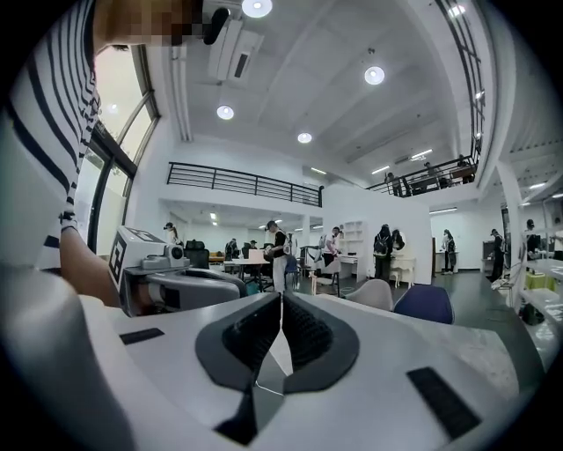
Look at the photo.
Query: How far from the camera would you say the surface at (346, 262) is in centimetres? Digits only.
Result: 369
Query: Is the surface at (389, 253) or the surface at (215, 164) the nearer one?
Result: surface at (389, 253)
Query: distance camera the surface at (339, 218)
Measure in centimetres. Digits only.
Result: 479
